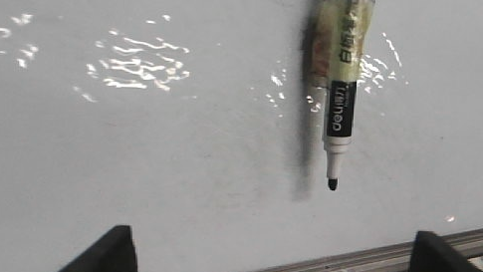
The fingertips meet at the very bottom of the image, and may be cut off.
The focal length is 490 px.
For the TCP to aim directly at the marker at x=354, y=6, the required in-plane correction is 0.038 metres right and 0.043 metres up.
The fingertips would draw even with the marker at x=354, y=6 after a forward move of 0.134 metres.
